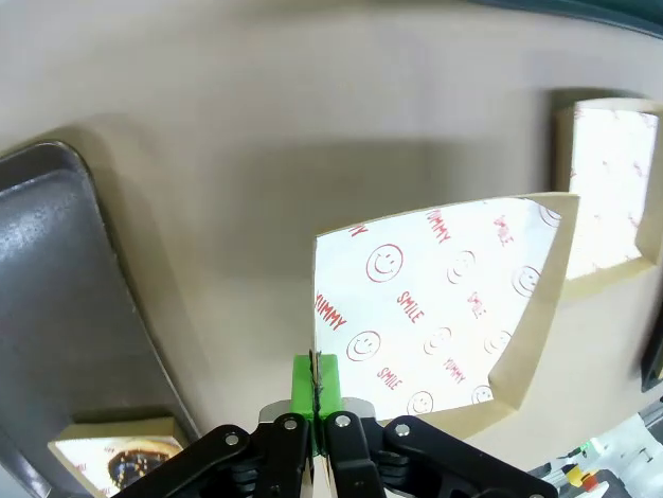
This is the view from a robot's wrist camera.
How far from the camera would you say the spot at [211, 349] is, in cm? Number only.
25.6
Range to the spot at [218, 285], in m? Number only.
0.238
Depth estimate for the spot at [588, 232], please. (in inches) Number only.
10.3
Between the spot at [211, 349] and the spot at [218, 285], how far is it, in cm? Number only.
5.2
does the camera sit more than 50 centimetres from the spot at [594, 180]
No.
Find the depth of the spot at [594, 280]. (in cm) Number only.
27.6
